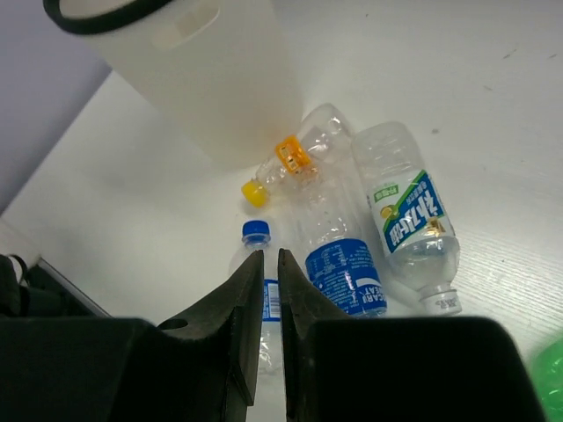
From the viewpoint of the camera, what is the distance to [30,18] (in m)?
0.557

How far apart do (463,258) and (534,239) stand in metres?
0.066

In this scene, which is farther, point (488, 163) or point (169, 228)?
point (169, 228)

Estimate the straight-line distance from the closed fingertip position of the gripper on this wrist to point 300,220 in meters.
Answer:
0.263

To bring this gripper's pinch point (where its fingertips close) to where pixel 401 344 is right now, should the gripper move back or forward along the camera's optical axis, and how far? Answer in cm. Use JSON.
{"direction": "back", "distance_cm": 11.6}

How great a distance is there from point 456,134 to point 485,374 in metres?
0.415

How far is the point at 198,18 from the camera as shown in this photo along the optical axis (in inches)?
10.55

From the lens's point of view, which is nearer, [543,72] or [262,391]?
[262,391]

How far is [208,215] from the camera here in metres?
0.455

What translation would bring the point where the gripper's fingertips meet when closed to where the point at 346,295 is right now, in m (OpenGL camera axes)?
(0.059, -0.051, -0.148)

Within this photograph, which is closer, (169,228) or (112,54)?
(112,54)

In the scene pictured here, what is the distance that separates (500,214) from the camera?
1.125 feet

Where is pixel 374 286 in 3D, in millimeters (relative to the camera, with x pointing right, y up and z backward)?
(80, -64, -305)

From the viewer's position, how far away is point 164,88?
316 millimetres

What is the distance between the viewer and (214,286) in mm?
102

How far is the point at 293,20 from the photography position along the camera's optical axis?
560 millimetres

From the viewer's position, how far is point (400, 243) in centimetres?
30.2

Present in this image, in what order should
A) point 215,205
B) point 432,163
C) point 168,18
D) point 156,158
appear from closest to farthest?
point 168,18
point 432,163
point 215,205
point 156,158

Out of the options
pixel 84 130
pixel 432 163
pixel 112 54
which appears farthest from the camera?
pixel 84 130

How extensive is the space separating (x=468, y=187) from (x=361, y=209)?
0.113m

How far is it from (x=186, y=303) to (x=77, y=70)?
718 millimetres

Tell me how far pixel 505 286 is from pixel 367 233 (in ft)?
0.448

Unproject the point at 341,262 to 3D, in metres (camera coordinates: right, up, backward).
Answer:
(0.052, -0.044, -0.311)

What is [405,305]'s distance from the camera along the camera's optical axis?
33.7cm

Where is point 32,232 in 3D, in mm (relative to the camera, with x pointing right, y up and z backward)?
(-404, -31, -553)

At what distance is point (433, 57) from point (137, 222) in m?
0.455

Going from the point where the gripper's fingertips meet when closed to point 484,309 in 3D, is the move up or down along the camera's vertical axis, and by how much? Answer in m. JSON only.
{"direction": "down", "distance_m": 0.069}
